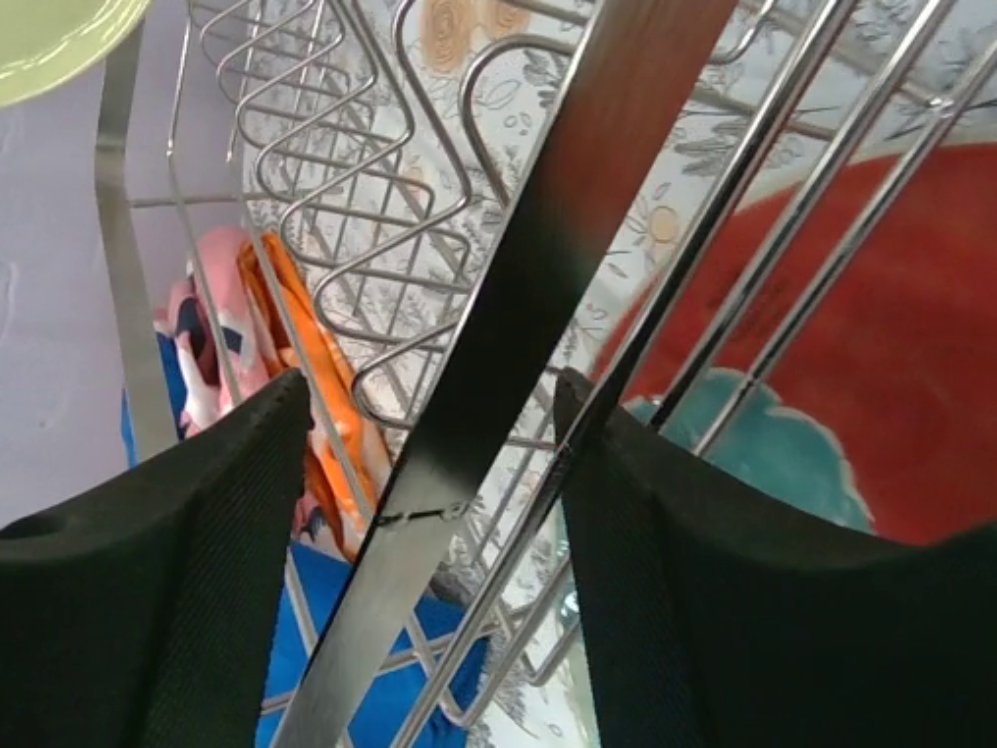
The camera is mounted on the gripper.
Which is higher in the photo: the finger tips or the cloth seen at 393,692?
the finger tips
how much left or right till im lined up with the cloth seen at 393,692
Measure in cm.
1.6 cm left
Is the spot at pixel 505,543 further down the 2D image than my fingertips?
yes
